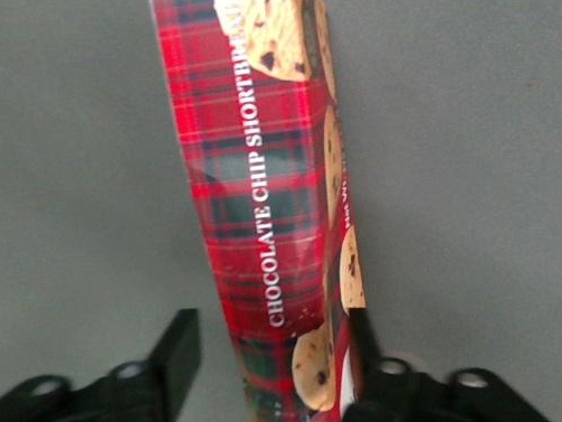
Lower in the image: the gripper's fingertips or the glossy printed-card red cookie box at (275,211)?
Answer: the gripper's fingertips
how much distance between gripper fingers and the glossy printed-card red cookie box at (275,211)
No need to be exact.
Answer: 6 centimeters
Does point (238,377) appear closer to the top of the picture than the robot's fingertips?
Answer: no
